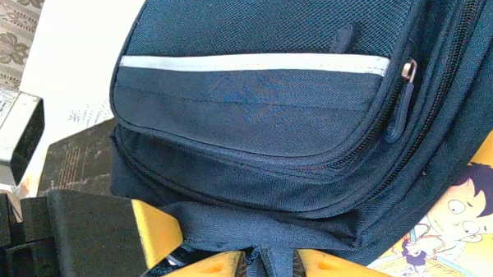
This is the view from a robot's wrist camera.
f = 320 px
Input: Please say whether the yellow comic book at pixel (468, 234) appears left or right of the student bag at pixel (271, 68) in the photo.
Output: Right.
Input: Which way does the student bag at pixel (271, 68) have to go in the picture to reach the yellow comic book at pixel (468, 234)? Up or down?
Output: Down.
